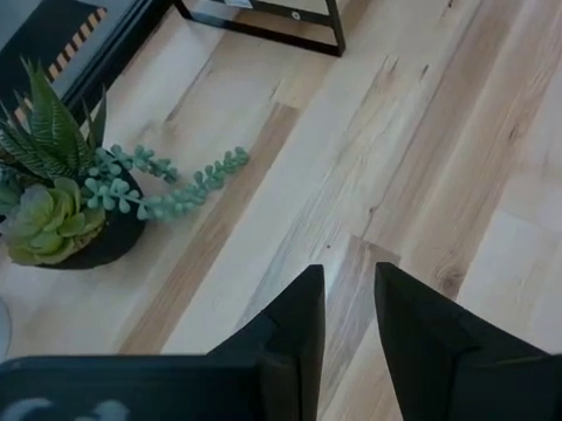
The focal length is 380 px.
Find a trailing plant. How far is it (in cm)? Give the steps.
Pixel: (47, 228)
Endpoints: (13, 260), (80, 193)
Apparent size = sqrt((80 - 13)^2 + (260 - 193)^2) = 95 px
Actual size ≈ 6.2 cm
Distance from the camera = focal length * actual size / apparent size = 380 * 6.2 / 95 = 24.8 cm
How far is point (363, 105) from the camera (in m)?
0.325
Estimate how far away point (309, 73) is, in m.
0.353
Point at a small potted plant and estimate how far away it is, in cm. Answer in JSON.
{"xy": [55, 183], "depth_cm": 26.9}
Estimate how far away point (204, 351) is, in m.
0.283
